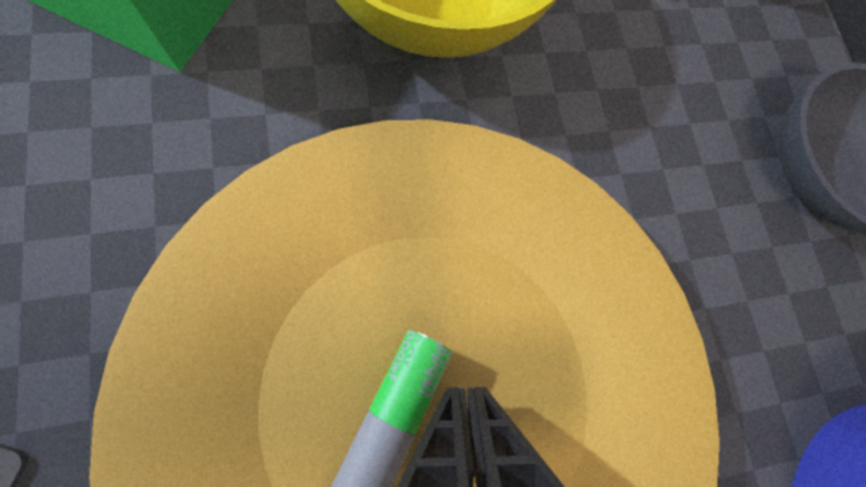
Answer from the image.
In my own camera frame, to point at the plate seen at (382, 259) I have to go up.
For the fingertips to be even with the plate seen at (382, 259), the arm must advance 3.6 cm.
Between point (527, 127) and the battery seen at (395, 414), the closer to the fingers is the battery seen at (395, 414).
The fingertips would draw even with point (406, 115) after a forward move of 7.9 cm.
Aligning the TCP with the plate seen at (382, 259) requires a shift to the left.
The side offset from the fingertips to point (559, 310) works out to 4.1 cm right.
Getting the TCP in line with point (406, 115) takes 2.3 cm left and 9.0 cm up.
